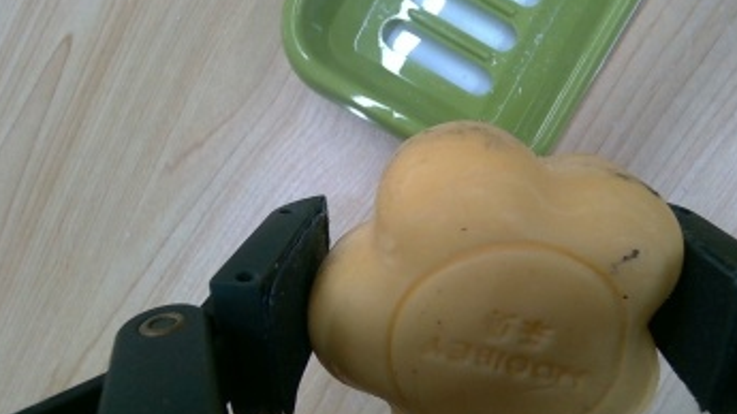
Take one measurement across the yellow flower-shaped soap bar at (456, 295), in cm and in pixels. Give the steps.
Actual size: about 5.6 cm
Edges: (327, 257), (655, 353)
Size in the image = sqrt((655 - 327)^2 + (353 - 257)^2) = 342 px
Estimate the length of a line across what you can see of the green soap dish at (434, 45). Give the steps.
Actual size: about 9.4 cm
Edges: (291, 59), (603, 59)
Size in the image = 603 - 291 = 312 px
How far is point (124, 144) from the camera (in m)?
0.183
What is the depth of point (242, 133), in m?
0.179
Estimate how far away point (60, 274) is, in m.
0.191
